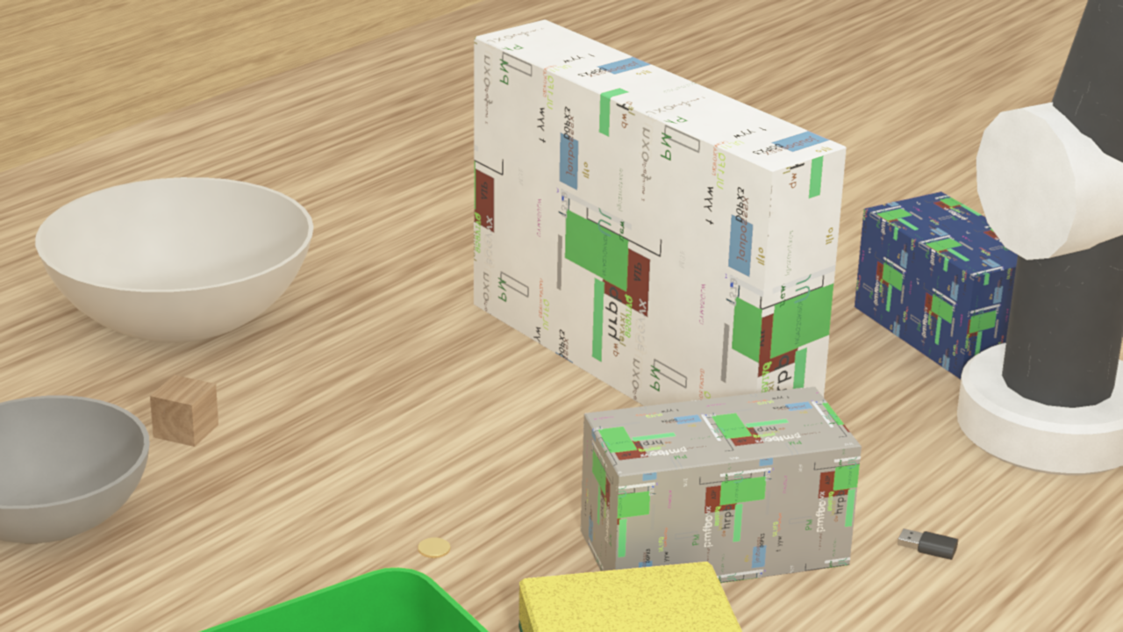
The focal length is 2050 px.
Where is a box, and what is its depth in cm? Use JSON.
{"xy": [649, 221], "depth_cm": 124.2}
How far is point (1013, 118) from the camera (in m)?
1.18
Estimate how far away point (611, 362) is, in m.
1.31
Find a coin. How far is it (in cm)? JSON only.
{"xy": [433, 548], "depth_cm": 114.6}
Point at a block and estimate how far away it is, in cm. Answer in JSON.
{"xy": [184, 410], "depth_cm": 123.3}
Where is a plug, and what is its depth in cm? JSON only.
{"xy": [929, 543], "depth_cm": 115.0}
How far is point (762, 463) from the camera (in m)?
1.09
